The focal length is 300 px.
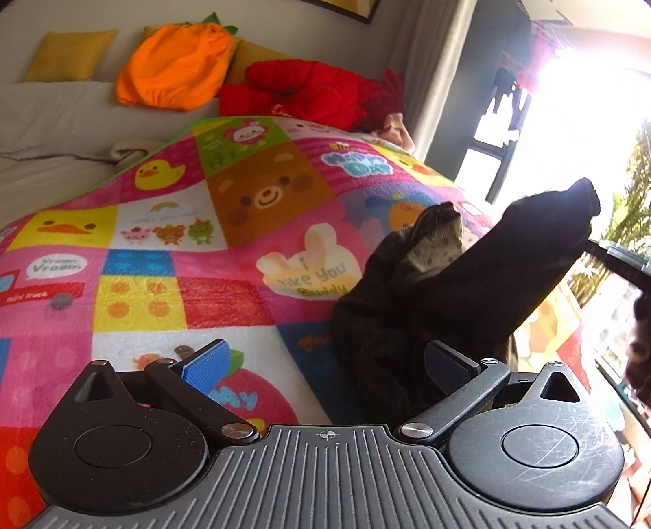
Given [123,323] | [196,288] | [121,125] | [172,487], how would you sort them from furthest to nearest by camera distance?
[121,125] > [196,288] > [123,323] > [172,487]

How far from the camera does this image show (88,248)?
335mm

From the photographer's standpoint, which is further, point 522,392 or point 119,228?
point 119,228

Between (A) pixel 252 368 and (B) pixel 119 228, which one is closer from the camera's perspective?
(A) pixel 252 368

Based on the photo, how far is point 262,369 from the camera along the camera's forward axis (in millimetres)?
265

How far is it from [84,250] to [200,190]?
27.6cm

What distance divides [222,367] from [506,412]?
10.7 cm

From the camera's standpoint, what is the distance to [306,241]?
1.549 ft

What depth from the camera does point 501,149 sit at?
2412 millimetres

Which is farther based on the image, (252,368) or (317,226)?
(317,226)

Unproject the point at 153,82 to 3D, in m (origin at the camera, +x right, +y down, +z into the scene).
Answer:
(-0.546, -0.588, 0.708)

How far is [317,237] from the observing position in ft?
1.545

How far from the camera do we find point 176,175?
0.578 metres

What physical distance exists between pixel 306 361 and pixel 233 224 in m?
0.296

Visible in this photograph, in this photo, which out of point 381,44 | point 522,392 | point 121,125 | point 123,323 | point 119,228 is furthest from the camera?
point 381,44

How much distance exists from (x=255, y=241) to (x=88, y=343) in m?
0.312

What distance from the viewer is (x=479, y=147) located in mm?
2671

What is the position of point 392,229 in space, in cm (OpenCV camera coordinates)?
(10.0, -6.2, 45.7)

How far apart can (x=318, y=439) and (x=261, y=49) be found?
1.215m

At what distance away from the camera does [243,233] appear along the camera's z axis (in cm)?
48.6

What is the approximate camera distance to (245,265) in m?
0.438

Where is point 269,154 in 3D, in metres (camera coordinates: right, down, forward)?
(-0.115, -0.226, 0.565)
